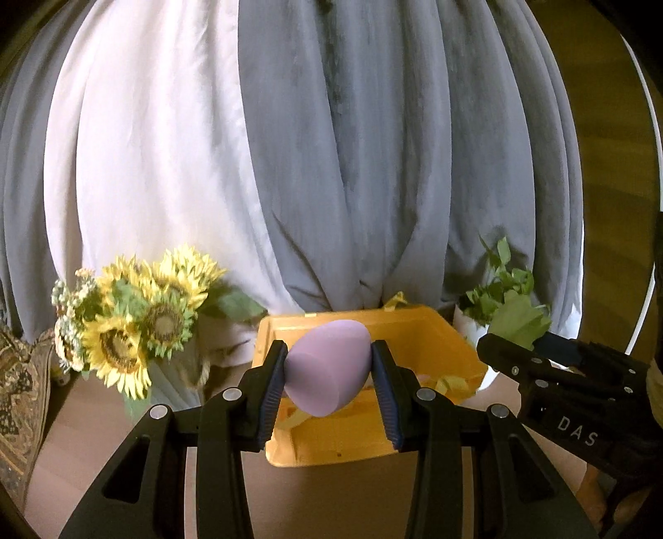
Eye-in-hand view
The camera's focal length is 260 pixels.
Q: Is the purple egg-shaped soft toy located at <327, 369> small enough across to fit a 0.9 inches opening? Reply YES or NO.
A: NO.
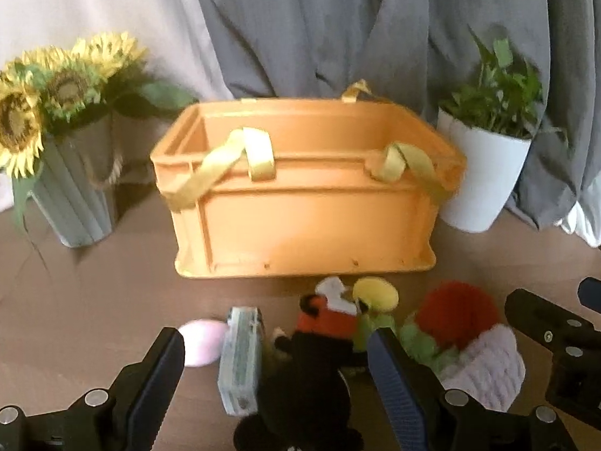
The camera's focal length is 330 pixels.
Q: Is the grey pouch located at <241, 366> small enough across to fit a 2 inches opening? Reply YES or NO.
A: YES.
